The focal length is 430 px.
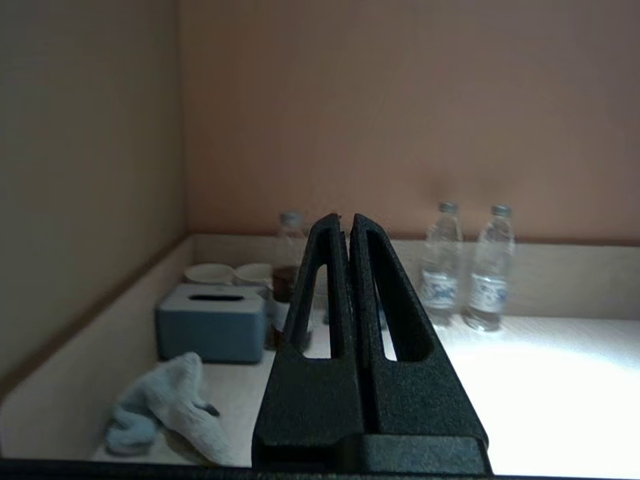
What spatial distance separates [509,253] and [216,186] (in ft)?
1.78

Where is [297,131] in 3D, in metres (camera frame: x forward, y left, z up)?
(0.778, 0.041, 0.194)

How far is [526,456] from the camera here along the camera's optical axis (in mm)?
498

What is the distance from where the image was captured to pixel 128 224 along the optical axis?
57.0cm

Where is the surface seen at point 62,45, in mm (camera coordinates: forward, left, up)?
(409, 249, 188)

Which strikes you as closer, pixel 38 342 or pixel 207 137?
pixel 38 342

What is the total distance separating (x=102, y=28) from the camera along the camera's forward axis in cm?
48.1

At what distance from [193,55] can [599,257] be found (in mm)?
825

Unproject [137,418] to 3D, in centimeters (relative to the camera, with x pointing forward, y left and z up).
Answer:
(49.1, 21.3, -20.8)

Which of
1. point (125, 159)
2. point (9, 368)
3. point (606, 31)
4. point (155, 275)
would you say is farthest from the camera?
point (606, 31)

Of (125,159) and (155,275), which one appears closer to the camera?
(125,159)

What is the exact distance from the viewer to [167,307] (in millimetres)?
637

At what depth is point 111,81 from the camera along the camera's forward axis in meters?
0.51

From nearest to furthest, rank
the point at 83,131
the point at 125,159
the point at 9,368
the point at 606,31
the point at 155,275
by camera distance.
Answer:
the point at 9,368
the point at 83,131
the point at 125,159
the point at 155,275
the point at 606,31

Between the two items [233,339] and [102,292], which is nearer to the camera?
[102,292]

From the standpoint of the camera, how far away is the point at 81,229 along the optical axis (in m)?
0.46

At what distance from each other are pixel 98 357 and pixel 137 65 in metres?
0.38

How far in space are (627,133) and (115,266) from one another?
2.875 feet

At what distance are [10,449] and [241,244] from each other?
520 mm

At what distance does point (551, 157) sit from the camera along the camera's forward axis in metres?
0.80

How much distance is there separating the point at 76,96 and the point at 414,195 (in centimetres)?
57.5

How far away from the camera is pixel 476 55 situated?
74.5cm

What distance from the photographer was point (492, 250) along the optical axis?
767 millimetres
